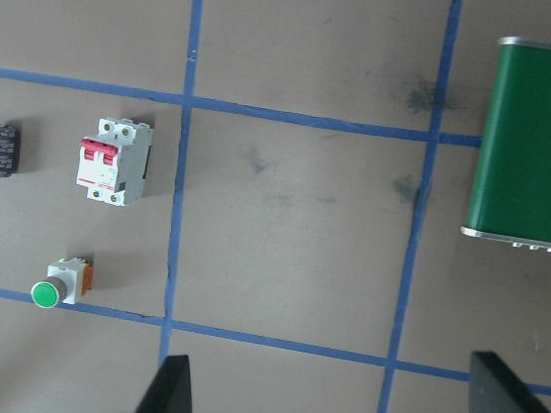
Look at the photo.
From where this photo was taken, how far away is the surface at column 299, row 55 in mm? 437 mm
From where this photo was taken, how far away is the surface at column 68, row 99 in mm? 474 mm
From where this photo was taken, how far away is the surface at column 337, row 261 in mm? 467 mm
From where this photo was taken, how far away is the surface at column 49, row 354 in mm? 530 mm
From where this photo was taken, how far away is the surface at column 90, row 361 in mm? 525 mm
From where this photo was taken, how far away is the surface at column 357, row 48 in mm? 428 mm
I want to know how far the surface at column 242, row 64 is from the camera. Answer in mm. 445 mm
